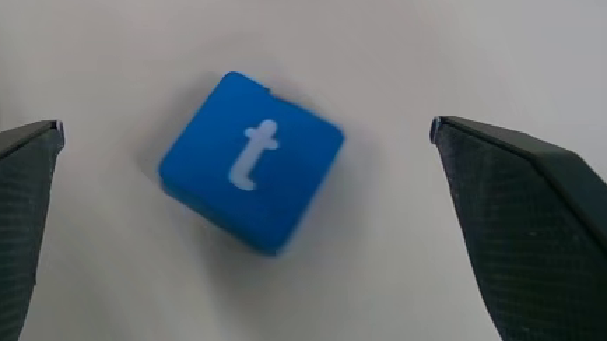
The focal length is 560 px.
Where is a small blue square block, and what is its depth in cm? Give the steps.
Pixel: (251, 160)
Edges: (189, 124), (311, 197)
Size in the image = sqrt((311 - 189)^2 + (197 - 124)^2) = 142 px
Real size: about 3.2 cm
Distance = focal length * real size / size in the image = 560 * 3.2 / 142 = 12.6 cm
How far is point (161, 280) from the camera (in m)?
0.13
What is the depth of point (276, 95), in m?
0.14
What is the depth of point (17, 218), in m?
0.08
